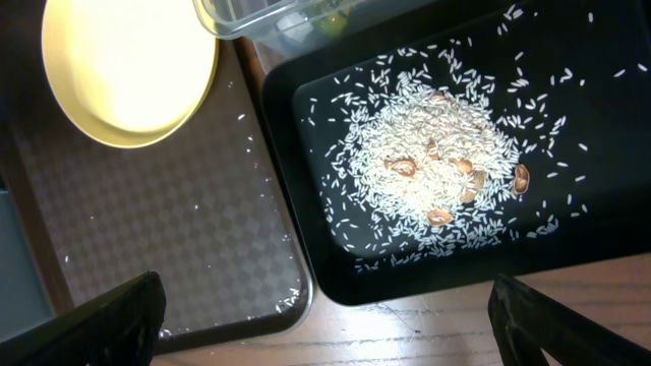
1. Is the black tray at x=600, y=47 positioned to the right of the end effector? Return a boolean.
True
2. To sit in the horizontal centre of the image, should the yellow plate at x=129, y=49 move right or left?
right
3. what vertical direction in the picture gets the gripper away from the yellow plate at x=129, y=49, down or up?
down
